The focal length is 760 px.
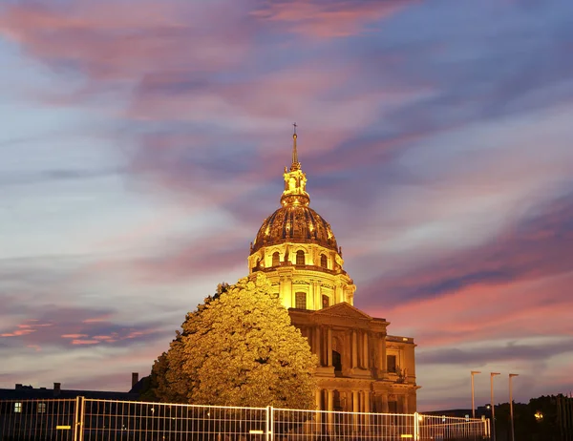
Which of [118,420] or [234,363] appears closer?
[234,363]

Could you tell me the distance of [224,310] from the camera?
181 feet

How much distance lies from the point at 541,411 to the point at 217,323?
1420 inches

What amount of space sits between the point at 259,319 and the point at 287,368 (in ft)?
13.5

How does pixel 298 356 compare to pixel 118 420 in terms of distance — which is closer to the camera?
pixel 298 356

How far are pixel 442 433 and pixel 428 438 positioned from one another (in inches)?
131

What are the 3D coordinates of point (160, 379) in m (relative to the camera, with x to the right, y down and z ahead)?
(-9.84, 12.46, 59.25)

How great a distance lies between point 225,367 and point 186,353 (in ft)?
12.1

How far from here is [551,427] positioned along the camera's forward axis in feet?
205

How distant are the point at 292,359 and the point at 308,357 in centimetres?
212

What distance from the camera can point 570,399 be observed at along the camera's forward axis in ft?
162

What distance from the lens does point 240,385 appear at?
52.6 metres

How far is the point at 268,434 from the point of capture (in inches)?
1075

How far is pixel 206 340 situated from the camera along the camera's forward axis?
53.7 m

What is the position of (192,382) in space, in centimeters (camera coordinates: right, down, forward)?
(-672, 1157, 5406)

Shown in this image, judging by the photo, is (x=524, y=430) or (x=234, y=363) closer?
(x=234, y=363)

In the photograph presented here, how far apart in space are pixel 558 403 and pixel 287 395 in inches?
723

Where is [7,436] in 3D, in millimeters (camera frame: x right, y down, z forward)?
(-10144, 7855, 27469)

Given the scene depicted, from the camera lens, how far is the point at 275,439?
34.6 metres

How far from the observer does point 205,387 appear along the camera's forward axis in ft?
171

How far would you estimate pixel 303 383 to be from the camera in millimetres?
55438
